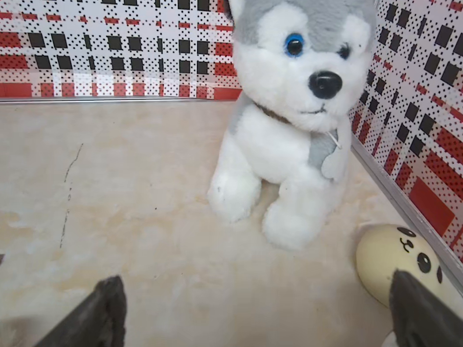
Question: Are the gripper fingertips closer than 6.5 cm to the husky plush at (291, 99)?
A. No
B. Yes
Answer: A

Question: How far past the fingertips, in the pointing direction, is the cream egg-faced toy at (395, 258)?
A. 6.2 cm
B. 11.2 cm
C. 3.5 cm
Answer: B

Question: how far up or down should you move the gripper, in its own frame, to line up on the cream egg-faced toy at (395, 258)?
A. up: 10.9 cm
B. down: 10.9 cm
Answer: B

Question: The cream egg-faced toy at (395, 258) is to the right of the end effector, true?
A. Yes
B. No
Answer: A

